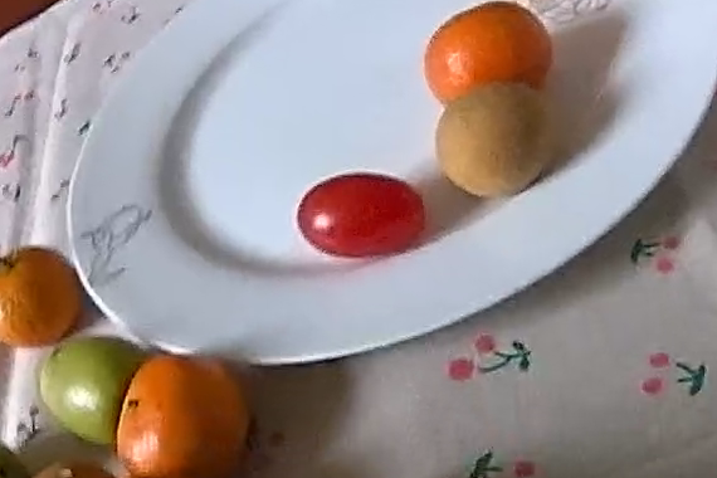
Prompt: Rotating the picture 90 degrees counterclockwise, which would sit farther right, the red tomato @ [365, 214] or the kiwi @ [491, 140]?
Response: the red tomato

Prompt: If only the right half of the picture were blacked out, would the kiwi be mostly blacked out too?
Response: yes

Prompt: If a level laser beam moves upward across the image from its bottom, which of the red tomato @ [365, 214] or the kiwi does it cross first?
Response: the red tomato

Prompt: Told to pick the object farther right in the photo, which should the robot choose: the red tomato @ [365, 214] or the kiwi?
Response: the kiwi

